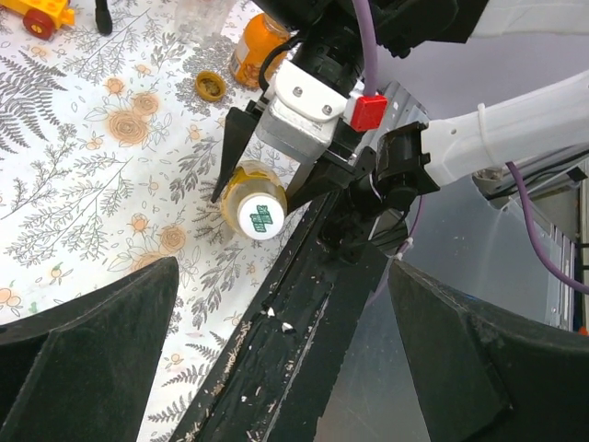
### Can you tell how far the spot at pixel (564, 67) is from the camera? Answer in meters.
Approximately 0.554 m

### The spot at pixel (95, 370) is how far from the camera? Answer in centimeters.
Approximately 8.6 cm

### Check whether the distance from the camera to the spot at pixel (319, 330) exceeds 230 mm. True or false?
True

